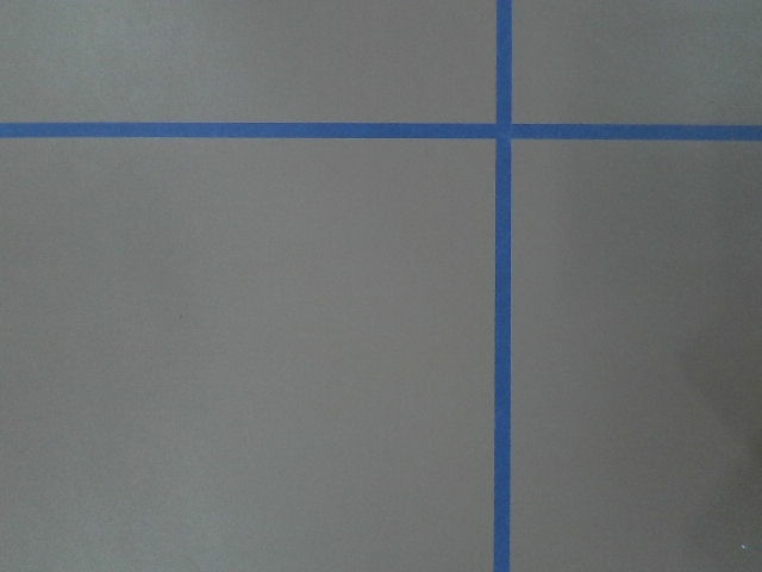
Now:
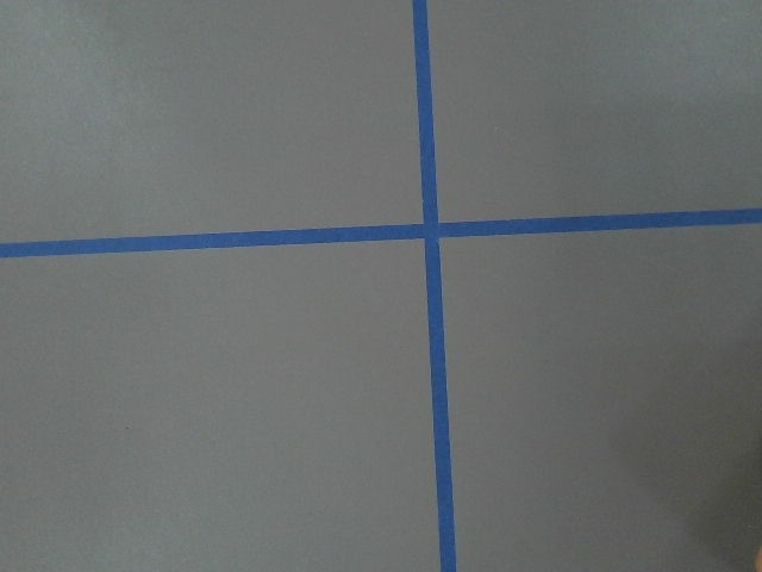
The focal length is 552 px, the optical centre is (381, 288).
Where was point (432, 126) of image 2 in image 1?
[510, 22]
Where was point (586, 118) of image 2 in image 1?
[672, 22]
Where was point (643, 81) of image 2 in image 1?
out of view
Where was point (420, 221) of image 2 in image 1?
[493, 120]
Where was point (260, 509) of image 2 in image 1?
[311, 406]
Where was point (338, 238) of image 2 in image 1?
[406, 134]
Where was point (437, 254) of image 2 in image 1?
[508, 155]
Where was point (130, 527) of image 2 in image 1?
[178, 417]
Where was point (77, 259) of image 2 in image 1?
[135, 142]
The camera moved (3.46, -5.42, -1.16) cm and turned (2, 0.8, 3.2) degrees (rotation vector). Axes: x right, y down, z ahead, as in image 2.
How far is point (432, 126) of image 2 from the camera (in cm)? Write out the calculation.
Same point in image 1: (510, 22)
Lens distortion: small
Corrected for the turn = (510, 22) rotated by (-2, -0.8, -3.2) degrees = (486, 40)
Disparity in y = 40 - 126 = -86 px
Pixels from centre = 40 - 288 = -248 px
Depth = (focal length * move down - pixels from centre * move ahead) / disparity = (552 * (-5.42) - (-248) * (-1.16)) / (-86) = (-2991.84 - 287.68) / (-86) = -3279.52 / (-86) = 38.1 cm
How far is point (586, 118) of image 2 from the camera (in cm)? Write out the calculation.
Same point in image 1: (672, 22)
Lens distortion: small
Corrected for the turn = (672, 22) rotated by (-2, -0.8, -3.2) degrees = (643, 32)
Disparity in y = 32 - 118 = -86 px
Pixels from centre = 32 - 288 = -256 px
Depth = (focal length * move down - pixels from centre * move ahead) / disparity = (552 * (-5.42) - (-256) * (-1.16)) / (-86) = (-2991.84 - 296.96) / (-86) = -3288.8 / (-86) = 38.2 cm
